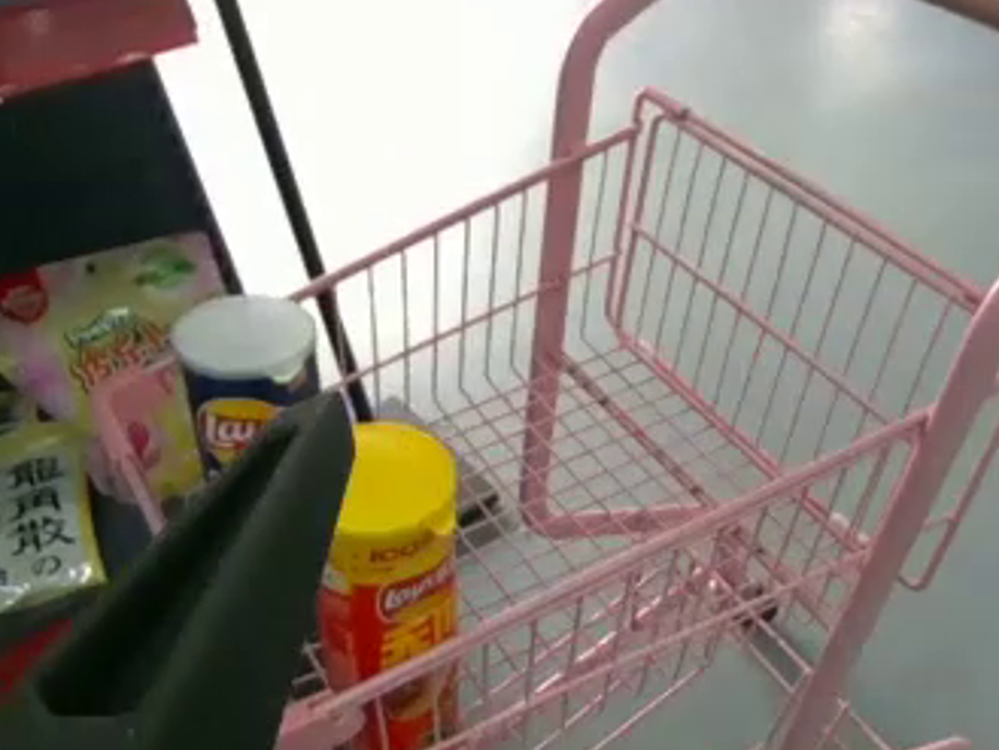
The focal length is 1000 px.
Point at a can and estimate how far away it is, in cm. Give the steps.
Position in the image: (241, 335)
Endpoints: (187, 394), (313, 362)
Size in pixels = √((313 - 187)² + (394 - 362)²) = 130 px
Actual size ≈ 6.3 cm
Distance = focal length × actual size / size in pixels = 1000 × 6.3 / 130 = 48.5 cm
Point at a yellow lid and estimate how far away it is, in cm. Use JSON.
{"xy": [396, 493], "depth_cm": 40.9}
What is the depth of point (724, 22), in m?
2.676
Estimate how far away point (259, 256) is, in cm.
191.4
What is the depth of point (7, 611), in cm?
74.7
